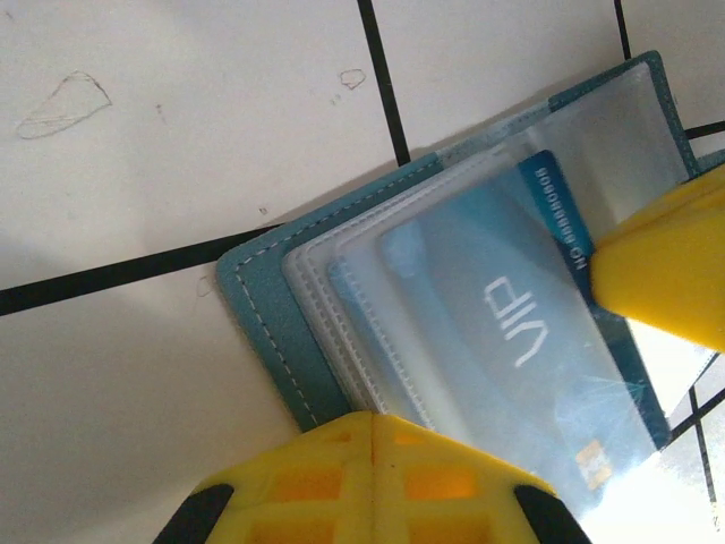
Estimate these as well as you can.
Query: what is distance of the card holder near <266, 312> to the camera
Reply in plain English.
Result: Measured from the camera, the card holder near <266, 312> is 8.7 cm away.
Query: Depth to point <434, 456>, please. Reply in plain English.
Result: Point <434, 456> is at a depth of 7.3 cm.
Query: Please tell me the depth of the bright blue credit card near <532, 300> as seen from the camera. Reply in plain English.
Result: The depth of the bright blue credit card near <532, 300> is 10.6 cm.
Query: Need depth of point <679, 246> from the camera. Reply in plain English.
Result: Point <679, 246> appears at a camera distance of 9.3 cm.
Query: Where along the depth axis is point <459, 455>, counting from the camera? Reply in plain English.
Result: The camera is separated from point <459, 455> by 7.3 cm.
